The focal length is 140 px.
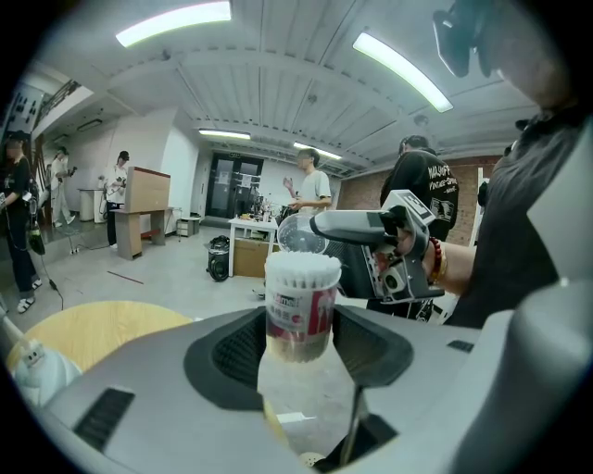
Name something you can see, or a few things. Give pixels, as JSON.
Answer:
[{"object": "clear lid", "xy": [298, 232]}, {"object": "cotton swab container", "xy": [302, 298]}]

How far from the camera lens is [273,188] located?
4430mm

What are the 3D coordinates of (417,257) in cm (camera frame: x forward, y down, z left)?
(13.5, 2.4, -14.4)

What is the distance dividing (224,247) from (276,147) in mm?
3181

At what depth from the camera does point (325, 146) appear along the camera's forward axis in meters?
3.097

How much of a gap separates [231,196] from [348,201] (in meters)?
3.982

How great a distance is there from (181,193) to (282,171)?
119.70 inches

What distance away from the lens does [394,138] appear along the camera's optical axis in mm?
2033

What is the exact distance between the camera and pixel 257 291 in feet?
5.118

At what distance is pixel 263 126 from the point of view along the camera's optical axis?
269.8 cm

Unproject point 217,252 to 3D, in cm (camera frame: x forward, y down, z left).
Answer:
(164.0, 18.3, 100.6)

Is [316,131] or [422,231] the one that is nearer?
[422,231]

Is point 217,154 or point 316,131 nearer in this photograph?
point 316,131

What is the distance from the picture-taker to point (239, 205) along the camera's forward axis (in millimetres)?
1888

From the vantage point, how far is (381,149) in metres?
2.607

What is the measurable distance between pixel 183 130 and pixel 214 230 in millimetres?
2736

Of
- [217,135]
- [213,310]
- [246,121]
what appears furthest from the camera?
[217,135]

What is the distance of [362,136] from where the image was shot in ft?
7.774
